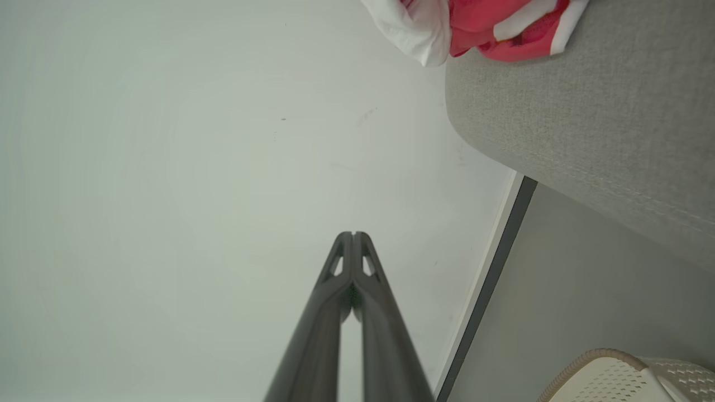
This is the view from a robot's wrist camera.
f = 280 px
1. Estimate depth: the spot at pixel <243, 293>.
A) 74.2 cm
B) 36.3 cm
A)
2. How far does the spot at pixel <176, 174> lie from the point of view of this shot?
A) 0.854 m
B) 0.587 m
B)
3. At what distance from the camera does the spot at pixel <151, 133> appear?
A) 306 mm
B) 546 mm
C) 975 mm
B)
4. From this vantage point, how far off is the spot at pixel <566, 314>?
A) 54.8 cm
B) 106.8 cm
A)
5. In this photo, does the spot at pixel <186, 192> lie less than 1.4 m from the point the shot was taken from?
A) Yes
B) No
A)
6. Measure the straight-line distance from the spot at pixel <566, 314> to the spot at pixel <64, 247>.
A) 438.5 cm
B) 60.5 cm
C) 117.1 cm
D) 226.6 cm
C)
